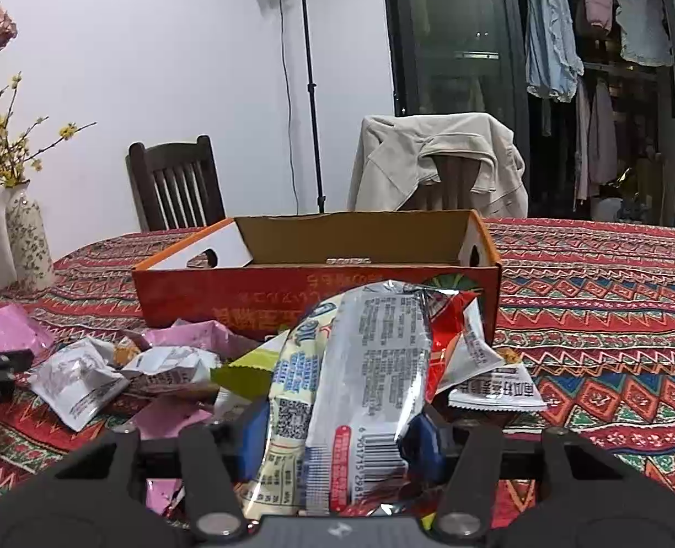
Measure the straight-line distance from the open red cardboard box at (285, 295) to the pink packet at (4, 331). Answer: 24.6 centimeters.
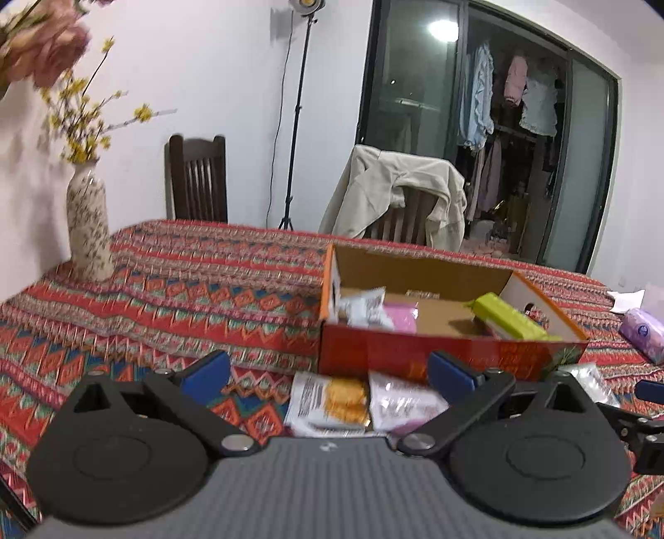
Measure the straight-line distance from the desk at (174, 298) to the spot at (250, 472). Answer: 39.5 centimeters.
